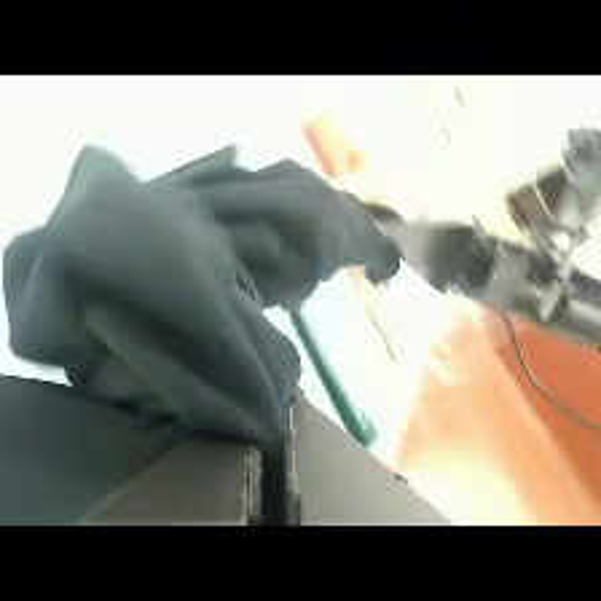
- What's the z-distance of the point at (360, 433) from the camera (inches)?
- 39.4 in.
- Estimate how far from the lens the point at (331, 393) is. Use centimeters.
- 101.8 cm.
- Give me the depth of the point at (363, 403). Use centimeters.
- 105.2 cm.
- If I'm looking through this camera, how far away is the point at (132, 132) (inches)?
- 34.8 in.
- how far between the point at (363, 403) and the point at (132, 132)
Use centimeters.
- 54.7 cm.
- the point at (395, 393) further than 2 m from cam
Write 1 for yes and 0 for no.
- 0
